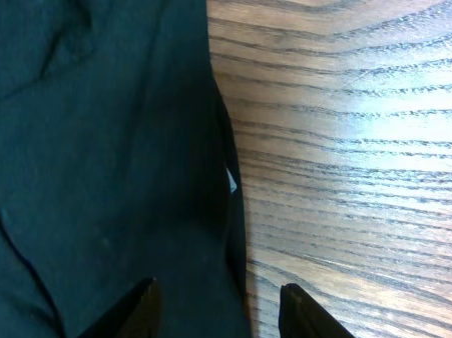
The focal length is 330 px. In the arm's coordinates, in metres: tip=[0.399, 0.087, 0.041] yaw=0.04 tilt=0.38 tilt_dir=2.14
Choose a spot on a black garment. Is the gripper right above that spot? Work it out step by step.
Black garment: pixel (68, 200)
Spot straight below the gripper: (241, 247)
Offset right in the picture ~ -0.060 m
Offset up in the picture ~ 0.023 m
Picture right, in the arm's axes = (cos(yaw), sin(yaw)) = (cos(0.04), sin(0.04)) = (0.999, 0.040)
Picture up, in the arm's axes = (-sin(yaw), cos(yaw)) = (-0.040, 0.999)
Move = offset right * picture right + offset up * picture up = -0.060 * (0.999, 0.040) + 0.023 * (-0.040, 0.999) = (-0.061, 0.021) m
Goal = tip + move = (0.399, 0.087) + (-0.061, 0.021) = (0.338, 0.108) m
Distance to move = sqrt((-0.061)**2 + 0.021**2) = 0.065 m
Lined up (within 0.02 m)? 0.065 >= 0.02, so no
